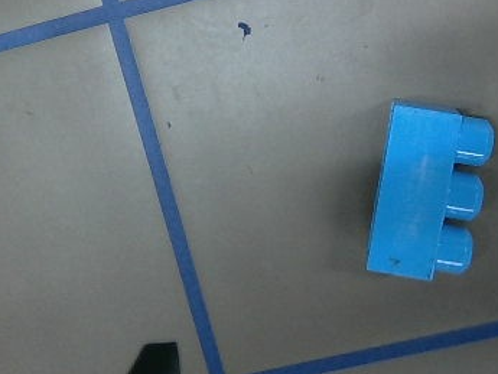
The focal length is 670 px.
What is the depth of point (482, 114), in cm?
39.2
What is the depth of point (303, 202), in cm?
40.6
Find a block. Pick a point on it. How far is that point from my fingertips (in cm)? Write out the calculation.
Where the fingertips would meet: pixel (389, 351), depth: about 16.0 cm
Block: pixel (425, 191), depth: about 36.9 cm
Forward = object depth - fingertip depth = 36.9 - 16.0 = 20.9 cm
Right of the fingertips: about 3.6 cm
Down from the fingertips: about -1.3 cm
Total distance = sqrt(forward^2 + right^2 + down^2) = sqrt(20.9^2 + 3.6^2 + (-1.3)^2) = 21.2 cm
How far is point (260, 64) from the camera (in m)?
0.396
